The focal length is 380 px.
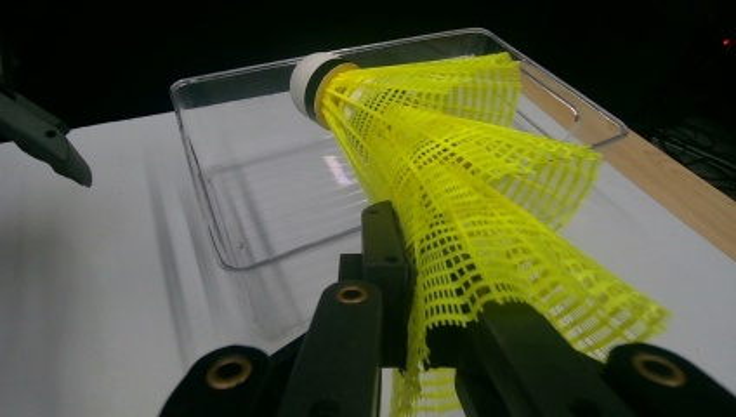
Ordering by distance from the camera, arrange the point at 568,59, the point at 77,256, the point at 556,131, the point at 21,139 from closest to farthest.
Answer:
the point at 21,139
the point at 77,256
the point at 556,131
the point at 568,59

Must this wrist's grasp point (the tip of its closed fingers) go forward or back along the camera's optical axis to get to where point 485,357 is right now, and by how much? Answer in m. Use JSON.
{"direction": "back", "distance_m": 0.051}

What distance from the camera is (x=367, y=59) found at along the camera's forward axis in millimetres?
297

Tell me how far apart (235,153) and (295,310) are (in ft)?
0.495

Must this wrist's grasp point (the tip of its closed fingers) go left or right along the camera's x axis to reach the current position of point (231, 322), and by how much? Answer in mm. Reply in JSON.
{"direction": "left", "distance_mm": 88}

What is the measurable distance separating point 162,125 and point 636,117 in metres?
1.483

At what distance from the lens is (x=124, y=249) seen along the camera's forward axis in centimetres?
24.7

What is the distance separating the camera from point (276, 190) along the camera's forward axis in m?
0.288

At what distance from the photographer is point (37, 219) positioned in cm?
25.7

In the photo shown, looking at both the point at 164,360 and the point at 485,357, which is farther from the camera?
the point at 164,360

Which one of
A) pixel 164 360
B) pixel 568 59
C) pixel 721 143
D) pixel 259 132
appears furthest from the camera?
pixel 721 143

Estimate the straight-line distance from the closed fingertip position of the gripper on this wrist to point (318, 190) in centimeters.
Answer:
18.6

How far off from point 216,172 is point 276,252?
0.093 meters

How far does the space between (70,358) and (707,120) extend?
6.608ft

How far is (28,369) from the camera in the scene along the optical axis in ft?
0.645

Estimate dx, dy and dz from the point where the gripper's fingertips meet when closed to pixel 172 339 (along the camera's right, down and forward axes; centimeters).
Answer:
(-11.8, 6.7, 9.9)

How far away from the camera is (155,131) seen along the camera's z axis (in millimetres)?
323

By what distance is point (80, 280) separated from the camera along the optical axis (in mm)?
230

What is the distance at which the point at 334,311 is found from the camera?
0.213 ft

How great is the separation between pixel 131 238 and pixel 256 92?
0.132 m

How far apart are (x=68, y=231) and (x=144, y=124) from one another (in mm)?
118

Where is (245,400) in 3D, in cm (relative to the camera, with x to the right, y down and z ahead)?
(-1.7, 2.6, 5.1)

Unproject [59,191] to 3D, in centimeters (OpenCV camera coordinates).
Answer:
(-22.5, -1.2, 27.4)

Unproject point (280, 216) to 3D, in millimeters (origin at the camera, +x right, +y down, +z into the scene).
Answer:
(-63, 6, 272)

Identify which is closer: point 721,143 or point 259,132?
point 259,132

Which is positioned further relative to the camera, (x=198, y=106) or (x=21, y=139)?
(x=198, y=106)

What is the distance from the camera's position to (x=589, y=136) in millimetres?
265
